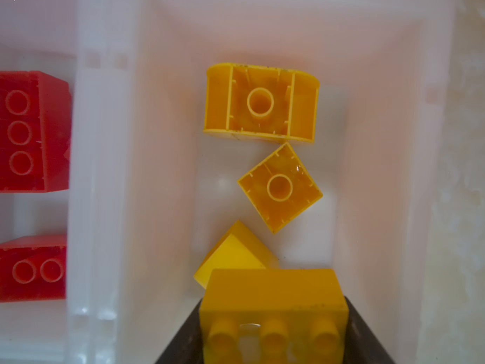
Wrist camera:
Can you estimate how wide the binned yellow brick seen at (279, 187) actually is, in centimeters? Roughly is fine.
~3 centimeters
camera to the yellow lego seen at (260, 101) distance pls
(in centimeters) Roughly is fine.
~12 centimeters
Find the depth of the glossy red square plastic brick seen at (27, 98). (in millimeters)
~135 millimeters
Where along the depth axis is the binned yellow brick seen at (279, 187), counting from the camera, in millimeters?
~122 millimeters
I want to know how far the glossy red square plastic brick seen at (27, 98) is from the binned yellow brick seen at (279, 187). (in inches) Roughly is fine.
~6 inches
